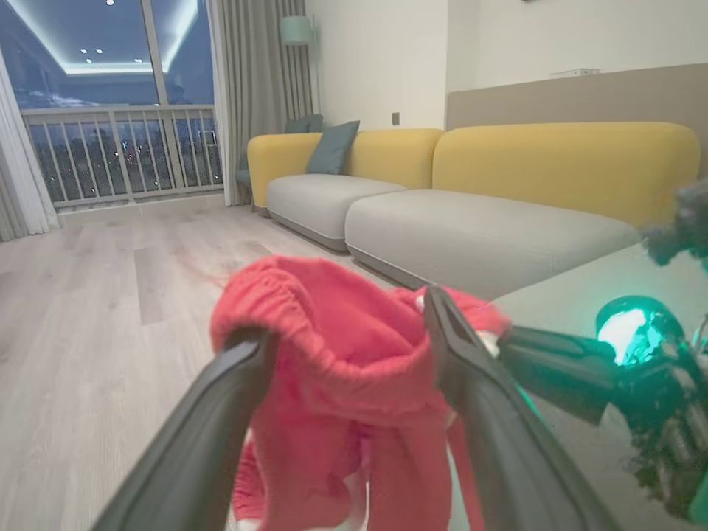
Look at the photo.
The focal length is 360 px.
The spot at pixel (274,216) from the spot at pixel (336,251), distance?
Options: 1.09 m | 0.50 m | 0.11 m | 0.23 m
1.09 m
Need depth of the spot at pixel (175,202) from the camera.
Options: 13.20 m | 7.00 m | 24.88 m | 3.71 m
3.71 m
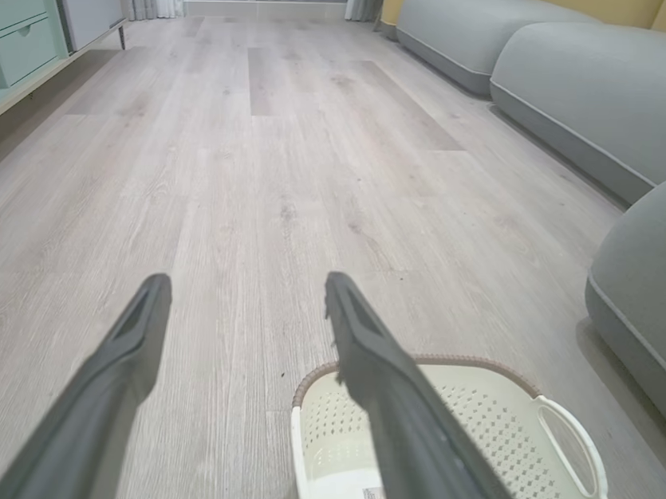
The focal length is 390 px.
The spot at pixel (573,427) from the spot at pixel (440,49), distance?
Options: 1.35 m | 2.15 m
2.15 m
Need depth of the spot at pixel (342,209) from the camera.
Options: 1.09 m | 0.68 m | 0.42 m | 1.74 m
1.09 m
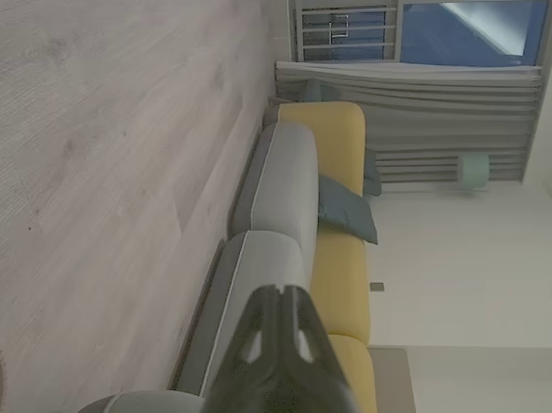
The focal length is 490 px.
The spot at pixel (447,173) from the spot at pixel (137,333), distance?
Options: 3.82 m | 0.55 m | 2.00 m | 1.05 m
3.82 m
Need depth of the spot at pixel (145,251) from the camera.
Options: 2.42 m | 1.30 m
1.30 m
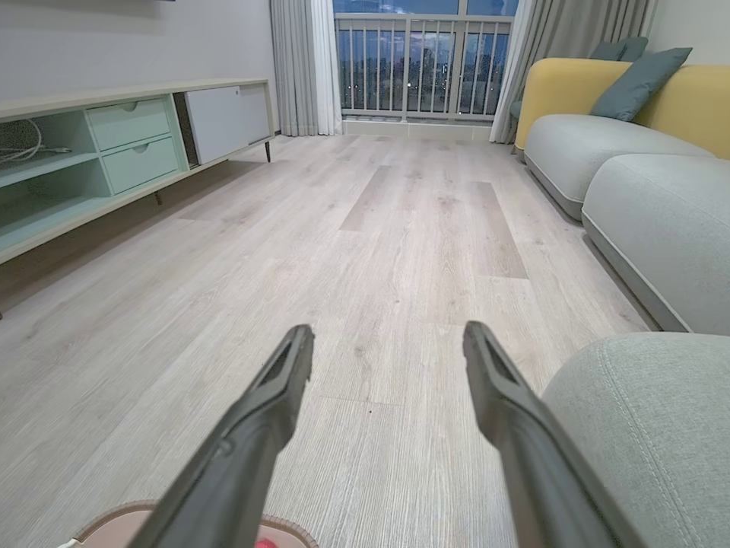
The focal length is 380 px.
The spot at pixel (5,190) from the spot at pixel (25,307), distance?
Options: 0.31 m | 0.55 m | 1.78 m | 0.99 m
0.55 m
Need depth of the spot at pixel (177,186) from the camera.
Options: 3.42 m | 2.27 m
2.27 m
